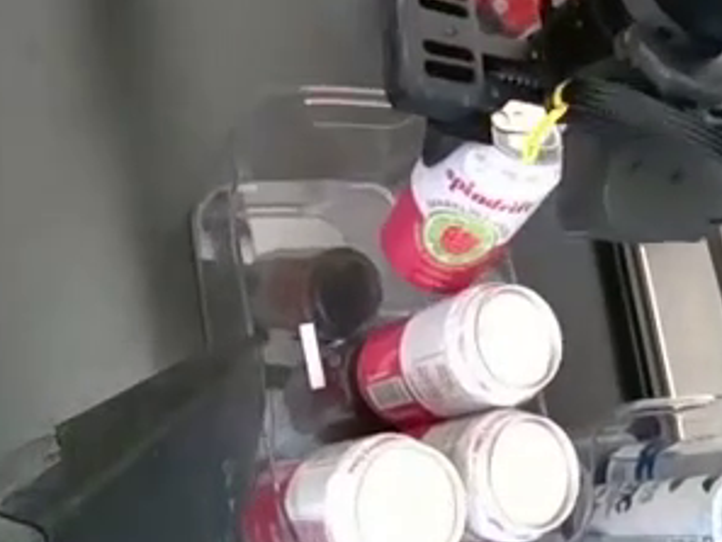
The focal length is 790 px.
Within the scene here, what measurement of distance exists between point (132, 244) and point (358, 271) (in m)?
0.141

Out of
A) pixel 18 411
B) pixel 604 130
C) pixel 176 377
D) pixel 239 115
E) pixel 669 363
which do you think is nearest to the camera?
pixel 176 377

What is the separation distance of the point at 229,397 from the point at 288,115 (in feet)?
1.474

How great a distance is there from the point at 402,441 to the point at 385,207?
0.222 metres

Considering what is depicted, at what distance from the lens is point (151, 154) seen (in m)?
0.471

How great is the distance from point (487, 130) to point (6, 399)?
265mm

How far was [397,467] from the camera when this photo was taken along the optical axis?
0.348m

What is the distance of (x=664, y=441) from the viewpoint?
49.9 cm

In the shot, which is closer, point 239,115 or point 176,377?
point 176,377

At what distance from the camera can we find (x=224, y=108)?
503 mm

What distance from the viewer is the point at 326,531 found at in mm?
345

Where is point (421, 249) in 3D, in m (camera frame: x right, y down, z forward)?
(0.032, -0.011, 0.403)

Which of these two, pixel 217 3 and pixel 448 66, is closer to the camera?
pixel 448 66

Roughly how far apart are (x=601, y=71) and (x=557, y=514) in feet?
0.710

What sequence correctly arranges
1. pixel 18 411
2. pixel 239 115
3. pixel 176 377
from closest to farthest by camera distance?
1. pixel 176 377
2. pixel 18 411
3. pixel 239 115

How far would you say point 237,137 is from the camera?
501mm

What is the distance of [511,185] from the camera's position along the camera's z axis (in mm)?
356

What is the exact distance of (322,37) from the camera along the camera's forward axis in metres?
0.558

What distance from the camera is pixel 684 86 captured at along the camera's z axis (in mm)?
282

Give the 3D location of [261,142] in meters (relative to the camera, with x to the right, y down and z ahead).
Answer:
(-0.062, -0.083, 0.510)

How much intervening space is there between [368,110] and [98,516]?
1.662 ft

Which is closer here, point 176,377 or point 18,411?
point 176,377

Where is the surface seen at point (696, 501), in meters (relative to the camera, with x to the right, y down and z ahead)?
(0.178, 0.123, 0.407)
